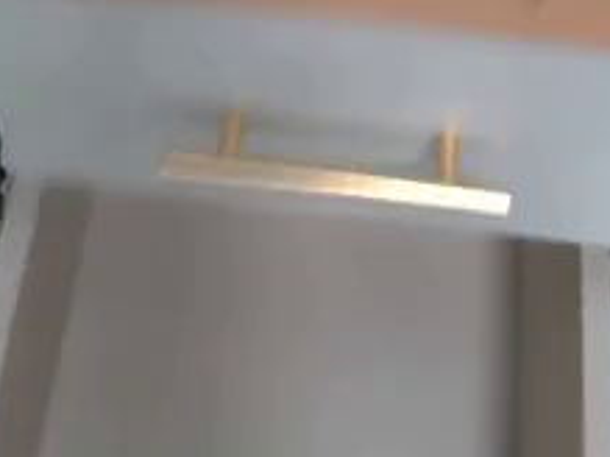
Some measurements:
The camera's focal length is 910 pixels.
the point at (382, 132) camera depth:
350 millimetres
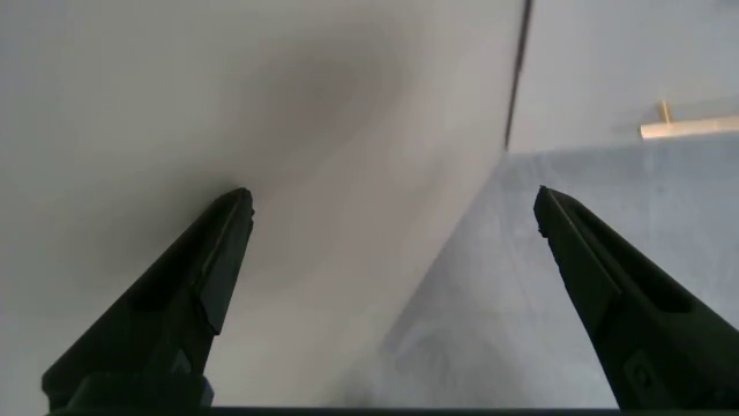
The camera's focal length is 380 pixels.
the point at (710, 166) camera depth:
541 millimetres
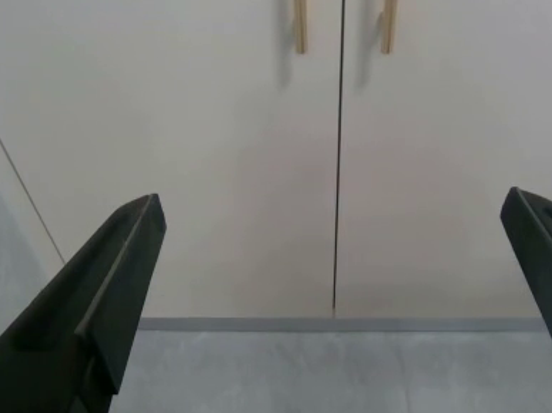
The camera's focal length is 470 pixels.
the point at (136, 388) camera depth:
787 millimetres
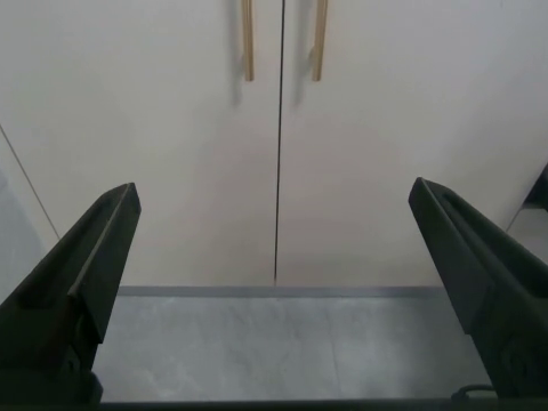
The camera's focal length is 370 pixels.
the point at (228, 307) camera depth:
836 millimetres
